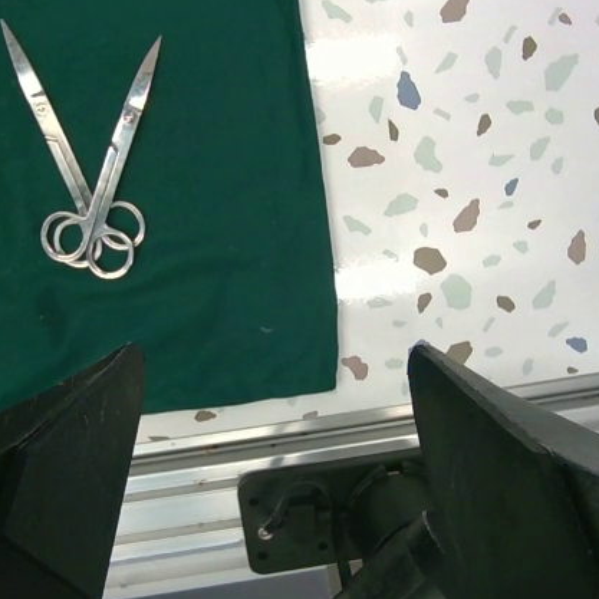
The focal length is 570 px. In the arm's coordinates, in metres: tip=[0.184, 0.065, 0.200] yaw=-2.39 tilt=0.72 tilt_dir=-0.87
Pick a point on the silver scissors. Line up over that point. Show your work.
Silver scissors: at (92, 207)
Spot straight below the gripper: (265, 270)
Error right in the image ≈ -0.097 m
Error up in the image ≈ 0.038 m
Image right, in the arm's axes = (cos(yaw), sin(yaw)) = (cos(-2.39), sin(-2.39)) = (-0.731, -0.683)
Image up, in the arm's axes = (-sin(yaw), cos(yaw)) = (0.683, -0.731)
Move = error right × image right + error up × image up = -0.097 × (-0.731, -0.683) + 0.038 × (0.683, -0.731) = (0.097, 0.038) m
Target = tip + move = (0.184, 0.065) + (0.097, 0.038) = (0.281, 0.103) m
Length of the move = √(0.097² + 0.038²) = 0.104 m
Lined up to begin with (within 0.02 m)? 0.104 ≥ 0.02, so no
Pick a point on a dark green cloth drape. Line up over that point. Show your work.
Dark green cloth drape: at (227, 303)
Spot straight below the gripper: (265, 270)
Error right in the image ≈ -0.023 m
Error up in the image ≈ -0.020 m
Image right, in the arm's axes = (cos(yaw), sin(yaw)) = (cos(-2.39), sin(-2.39)) = (-0.731, -0.683)
Image up, in the arm's axes = (-sin(yaw), cos(yaw)) = (0.683, -0.731)
Move = error right × image right + error up × image up = -0.023 × (-0.731, -0.683) + (-0.020) × (0.683, -0.731) = (0.003, 0.030) m
Target = tip + move = (0.184, 0.065) + (0.003, 0.030) = (0.187, 0.095) m
Length of the move = √(0.003² + 0.030²) = 0.030 m
Lined up to begin with (within 0.02 m)? 0.030 ≥ 0.02, so no
